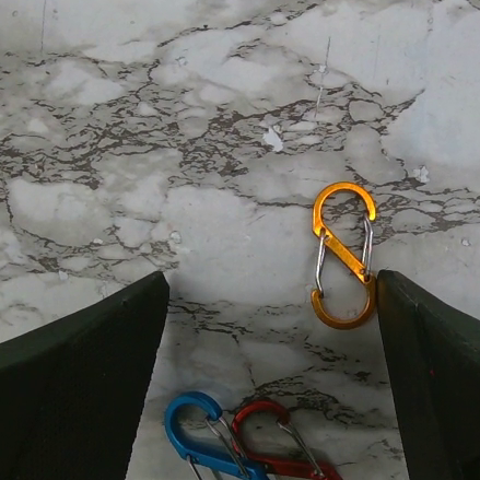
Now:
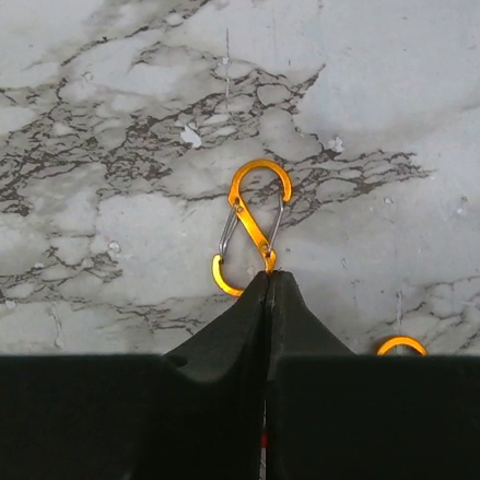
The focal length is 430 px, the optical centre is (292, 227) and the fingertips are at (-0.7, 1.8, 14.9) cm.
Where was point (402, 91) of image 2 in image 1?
out of view
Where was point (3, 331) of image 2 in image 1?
[51, 301]
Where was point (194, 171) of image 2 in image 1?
[270, 174]
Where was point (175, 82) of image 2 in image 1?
[267, 82]
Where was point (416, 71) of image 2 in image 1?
out of view
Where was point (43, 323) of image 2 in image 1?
[90, 300]
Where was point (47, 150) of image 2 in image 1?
[128, 128]
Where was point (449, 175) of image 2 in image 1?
out of view
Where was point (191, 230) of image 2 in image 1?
[257, 234]
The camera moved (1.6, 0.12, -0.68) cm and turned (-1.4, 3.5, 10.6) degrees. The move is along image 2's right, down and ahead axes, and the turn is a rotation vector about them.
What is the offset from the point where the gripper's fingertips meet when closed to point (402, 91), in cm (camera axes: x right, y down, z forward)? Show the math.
Match in image 1: out of view, so can't triangulate
Depth by eye ≈ 16.6 cm
Right of the camera = (x - centre x) · depth / focal length = (402 - 292) · 16.6 / 430 = 4.2 cm
Down from the camera = (y - centre y) · depth / focal length = (91 - 227) · 16.6 / 430 = -5.3 cm
From the fingertips = (right, down, depth) - fingertips = (4.2, -5.3, 16.6) - (-0.7, 1.8, 14.9) = (4.9, -7.1, 1.7) cm
Between the fingers? no
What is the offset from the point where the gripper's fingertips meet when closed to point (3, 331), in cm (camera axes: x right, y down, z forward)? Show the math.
Match in image 1: (51, 301)
Lens distortion: small
Corrected for the turn = (51, 301) rotated by (1.4, -3.5, -10.6) degrees = (34, 340)
Disparity in x = 34 - 3 = 31 px
Pixels from centre = 34 - 292 = -258 px
Depth = (focal length · move right - pixels from centre · move ahead) / disparity = (430 · 1.6 - (-258) · (-0.68)) / 31 = (688 - 175.44) / 31 = 512.56 / 31 = 16.5 cm
Right of the camera = (x - centre x) · depth / focal length = (3 - 292) · 16.5 / 430 = -11.1 cm
Down from the camera = (y - centre y) · depth / focal length = (331 - 227) · 16.5 / 430 = 4.0 cm
From the fingertips = (right, down, depth) - fingertips = (-11.1, 4.0, 16.5) - (-0.7, 1.8, 14.9) = (-10.4, 2.2, 1.6) cm
Between the fingers? no
